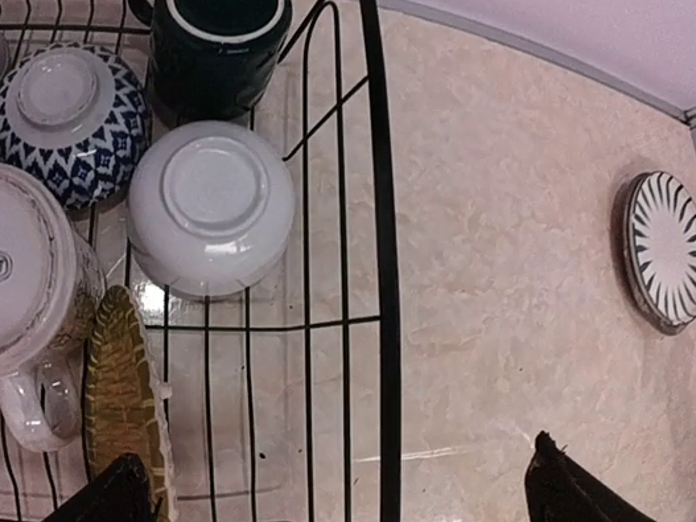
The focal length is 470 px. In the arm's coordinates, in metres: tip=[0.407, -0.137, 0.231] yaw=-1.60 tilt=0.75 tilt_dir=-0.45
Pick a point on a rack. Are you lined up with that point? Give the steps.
Rack: pixel (281, 372)
Where the gripper would land, going straight down: (218, 393)
Offset right in the image ≈ 0.046 m
Offset up in the image ≈ 0.014 m
Image right, in the arm's axes = (cos(yaw), sin(yaw)) = (cos(-1.60), sin(-1.60)) = (-0.029, -1.000)
Image up, in the arm's axes = (-sin(yaw), cos(yaw)) = (1.000, -0.029)
Move = offset right × image right + offset up × image up = 0.046 × (-0.029, -1.000) + 0.014 × (1.000, -0.029) = (0.013, -0.046) m
New position = tip + move = (0.407, -0.137) + (0.013, -0.046) = (0.420, -0.183) m
Distance to move = √(0.013² + (-0.046)²) = 0.048 m
Lined up (within 0.02 m)? 0.048 ≥ 0.02, so no
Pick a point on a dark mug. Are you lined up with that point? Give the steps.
Dark mug: pixel (219, 16)
Where the gripper would land, going straight down: (218, 393)
Offset right in the image ≈ -0.021 m
Offset up in the image ≈ 0.206 m
Image right, in the arm's axes = (cos(yaw), sin(yaw)) = (cos(-1.60), sin(-1.60)) = (-0.029, -1.000)
Image up, in the arm's axes = (-sin(yaw), cos(yaw)) = (1.000, -0.029)
Move = offset right × image right + offset up × image up = -0.021 × (-0.029, -1.000) + 0.206 × (1.000, -0.029) = (0.207, 0.015) m
New position = tip + move = (0.407, -0.137) + (0.207, 0.015) = (0.614, -0.122) m
Distance to move = √(0.207² + 0.015²) = 0.208 m
Lined up (within 0.02 m)? 0.208 ≥ 0.02, so no
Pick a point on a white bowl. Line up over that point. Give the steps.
White bowl: pixel (211, 200)
Where the gripper would land, going straight down: (218, 393)
Offset right in the image ≈ -0.013 m
Offset up in the image ≈ 0.110 m
Image right, in the arm's axes = (cos(yaw), sin(yaw)) = (cos(-1.60), sin(-1.60)) = (-0.029, -1.000)
Image up, in the arm's axes = (-sin(yaw), cos(yaw)) = (1.000, -0.029)
Move = offset right × image right + offset up × image up = -0.013 × (-0.029, -1.000) + 0.110 × (1.000, -0.029) = (0.110, 0.010) m
New position = tip + move = (0.407, -0.137) + (0.110, 0.010) = (0.517, -0.127) m
Distance to move = √(0.110² + 0.010²) = 0.110 m
Lined up before the move (within 0.02 m)? 0.110 ≥ 0.02, so no
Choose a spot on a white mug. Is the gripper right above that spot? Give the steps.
White mug: pixel (5, 286)
Where the gripper would land, going straight down: (218, 393)
Offset right in the image ≈ -0.102 m
Offset up in the image ≈ 0.050 m
Image right, in the arm's axes = (cos(yaw), sin(yaw)) = (cos(-1.60), sin(-1.60)) = (-0.029, -1.000)
Image up, in the arm's axes = (-sin(yaw), cos(yaw)) = (1.000, -0.029)
Move = offset right × image right + offset up × image up = -0.102 × (-0.029, -1.000) + 0.050 × (1.000, -0.029) = (0.053, 0.101) m
New position = tip + move = (0.407, -0.137) + (0.053, 0.101) = (0.460, -0.036) m
Distance to move = √(0.053² + 0.101²) = 0.114 m
Lined up (within 0.02 m)? 0.114 ≥ 0.02, so no
